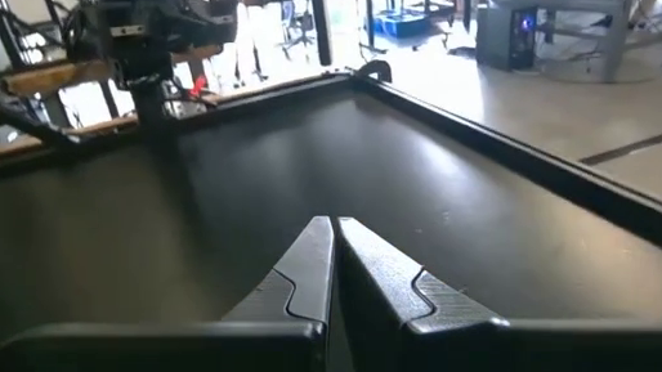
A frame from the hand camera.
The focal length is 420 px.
In the depth comparison of the surface at (27, 160) and the surface at (90, 53), the closer one is the surface at (27, 160).
The distance between the lens and the surface at (531, 14) is 3.2 meters.
Measured from the camera, the surface at (491, 86) is 3.2 meters away.
